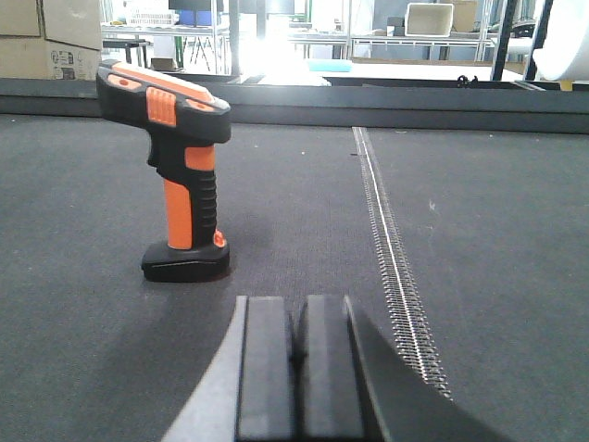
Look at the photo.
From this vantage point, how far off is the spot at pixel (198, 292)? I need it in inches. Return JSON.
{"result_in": 15.9}
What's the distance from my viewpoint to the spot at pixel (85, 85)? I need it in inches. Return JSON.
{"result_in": 38.7}
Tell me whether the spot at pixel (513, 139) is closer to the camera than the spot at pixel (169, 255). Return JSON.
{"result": false}
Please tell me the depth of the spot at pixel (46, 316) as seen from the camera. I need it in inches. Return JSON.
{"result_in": 14.5}
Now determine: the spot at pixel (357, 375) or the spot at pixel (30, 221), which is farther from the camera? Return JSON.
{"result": "spot at pixel (30, 221)"}
